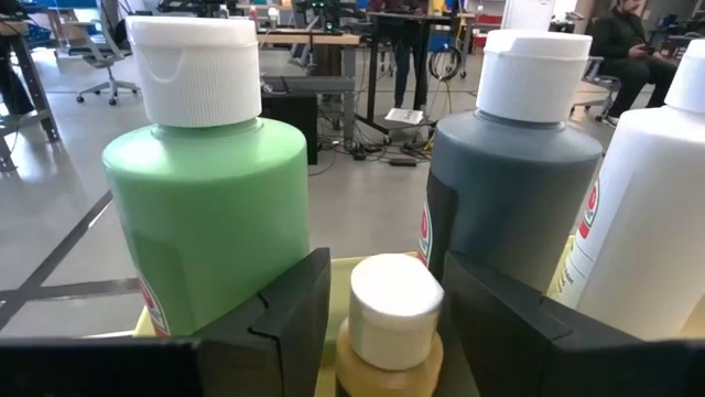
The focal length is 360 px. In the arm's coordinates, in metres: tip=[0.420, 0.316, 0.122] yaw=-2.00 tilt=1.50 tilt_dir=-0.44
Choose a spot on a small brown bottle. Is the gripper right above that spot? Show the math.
Small brown bottle: at (388, 324)
Spot straight below the gripper: (388, 264)
Gap right in the image ≈ -0.002 m
Gap up in the image ≈ -0.025 m
Image right, in the arm's axes = (cos(yaw), sin(yaw)) = (cos(-2.00), sin(-2.00)) = (-0.416, -0.909)
Image up, in the arm's axes = (-sin(yaw), cos(yaw)) = (0.909, -0.416)
Move = gap right × image right + gap up × image up = -0.002 × (-0.416, -0.909) + (-0.025) × (0.909, -0.416) = (-0.022, 0.012) m
New position = tip + move = (0.420, 0.316) + (-0.022, 0.012) = (0.398, 0.328) m
Length of the move = √((-0.022)² + 0.012²) = 0.025 m
Lined up (within 0.02 m)? 0.025 ≥ 0.02, so no
